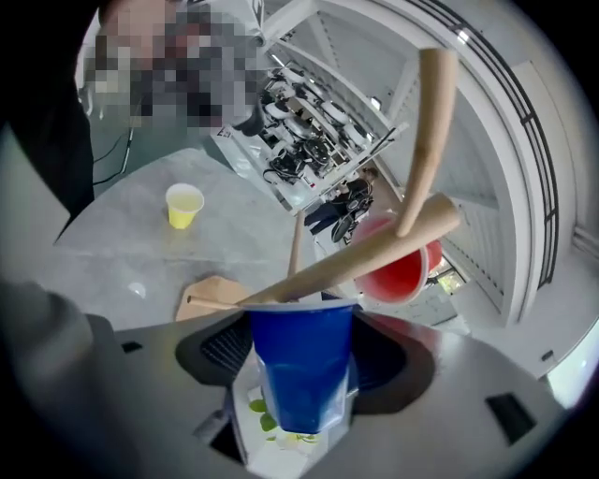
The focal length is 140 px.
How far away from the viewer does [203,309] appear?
0.208 meters

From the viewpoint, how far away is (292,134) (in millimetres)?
1191

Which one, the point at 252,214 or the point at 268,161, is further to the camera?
the point at 268,161

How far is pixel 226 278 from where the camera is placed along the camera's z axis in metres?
0.281

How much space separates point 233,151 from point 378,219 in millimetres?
2583

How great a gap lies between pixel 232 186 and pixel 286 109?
4.969ft

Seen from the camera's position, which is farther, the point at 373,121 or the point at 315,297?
the point at 373,121

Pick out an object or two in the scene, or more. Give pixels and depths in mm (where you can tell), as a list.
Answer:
- blue cup [305, 374]
- small yellow cup [183, 204]: 240 mm
- wooden peg [374, 247]

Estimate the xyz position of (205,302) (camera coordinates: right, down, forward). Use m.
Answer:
(-0.100, 0.064, 0.121)

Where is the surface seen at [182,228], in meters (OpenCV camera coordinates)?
(-0.263, -0.026, 0.255)

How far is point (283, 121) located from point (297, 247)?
1605 mm

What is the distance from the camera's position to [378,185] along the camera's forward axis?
475.7 centimetres

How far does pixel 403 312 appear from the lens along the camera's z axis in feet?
7.699

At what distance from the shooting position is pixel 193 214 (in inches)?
9.06

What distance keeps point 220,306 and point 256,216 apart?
14.19 inches

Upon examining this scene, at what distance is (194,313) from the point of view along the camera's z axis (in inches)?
7.54

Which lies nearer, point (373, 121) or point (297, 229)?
point (297, 229)

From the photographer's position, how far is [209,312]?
0.212 m
